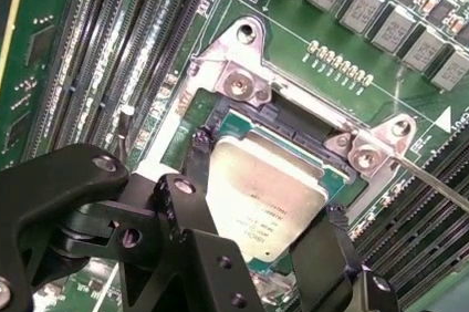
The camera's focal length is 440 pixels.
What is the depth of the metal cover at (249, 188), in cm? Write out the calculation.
True size ≈ 4.0 cm
Edge pixels: (211, 158), (302, 230)
Size in pixels = √((302 - 211)² + (230 - 158)²) = 116 px
Depth = focal length × true size / size in pixels = 440 × 4.0 / 116 = 15.2 cm
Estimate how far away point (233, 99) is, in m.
0.133
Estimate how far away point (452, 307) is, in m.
0.170
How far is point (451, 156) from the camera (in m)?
0.140
